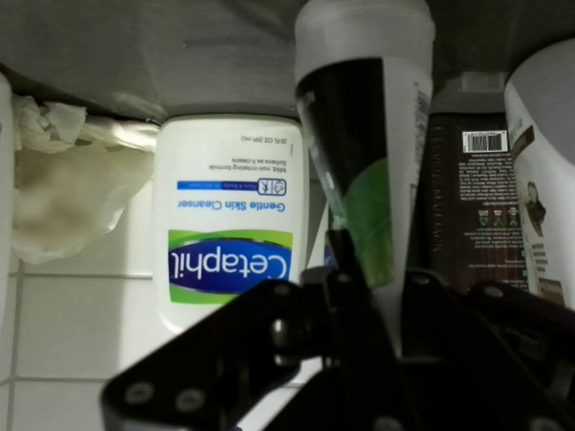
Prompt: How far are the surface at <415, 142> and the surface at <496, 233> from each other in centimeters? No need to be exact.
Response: ~16 centimetres

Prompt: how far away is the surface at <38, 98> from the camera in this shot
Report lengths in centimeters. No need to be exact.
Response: ~26 centimetres

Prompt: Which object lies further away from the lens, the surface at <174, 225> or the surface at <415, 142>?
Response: the surface at <174, 225>

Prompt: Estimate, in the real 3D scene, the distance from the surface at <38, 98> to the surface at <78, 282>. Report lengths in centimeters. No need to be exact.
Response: ~14 centimetres

